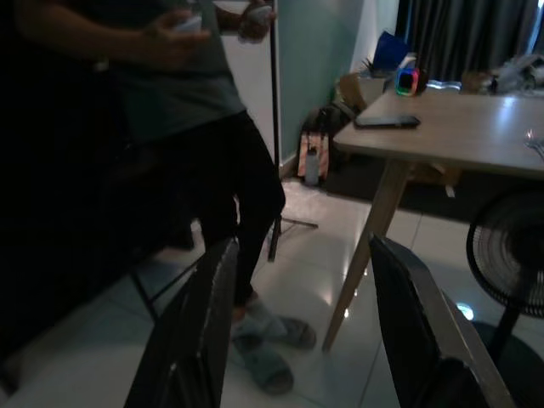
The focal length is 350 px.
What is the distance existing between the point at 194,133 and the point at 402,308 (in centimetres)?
86.8

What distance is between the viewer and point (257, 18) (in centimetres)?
92.3

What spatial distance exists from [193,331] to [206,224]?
36.74 inches

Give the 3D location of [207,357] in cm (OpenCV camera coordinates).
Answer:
(-1.4, 3.1, 7.1)

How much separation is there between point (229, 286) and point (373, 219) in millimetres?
840

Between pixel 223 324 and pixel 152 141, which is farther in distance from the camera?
pixel 152 141

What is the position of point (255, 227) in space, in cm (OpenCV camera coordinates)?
(-5.8, 7.1, 103.7)

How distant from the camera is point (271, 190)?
1.034m

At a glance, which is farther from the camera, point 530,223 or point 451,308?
point 530,223

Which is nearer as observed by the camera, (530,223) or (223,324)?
(223,324)

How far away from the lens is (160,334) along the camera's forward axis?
83 millimetres

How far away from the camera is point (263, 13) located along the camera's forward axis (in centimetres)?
92.0

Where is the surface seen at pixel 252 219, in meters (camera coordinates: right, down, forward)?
(-0.068, 0.047, 1.032)

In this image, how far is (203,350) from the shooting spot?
70 mm

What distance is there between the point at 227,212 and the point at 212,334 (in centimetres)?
92.0

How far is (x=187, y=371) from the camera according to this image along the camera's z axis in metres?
0.069

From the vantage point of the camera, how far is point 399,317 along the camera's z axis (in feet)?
0.270

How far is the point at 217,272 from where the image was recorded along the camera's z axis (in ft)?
0.288

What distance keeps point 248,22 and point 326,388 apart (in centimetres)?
102.1

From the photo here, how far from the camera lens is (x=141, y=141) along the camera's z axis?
891mm

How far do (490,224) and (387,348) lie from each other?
0.917m
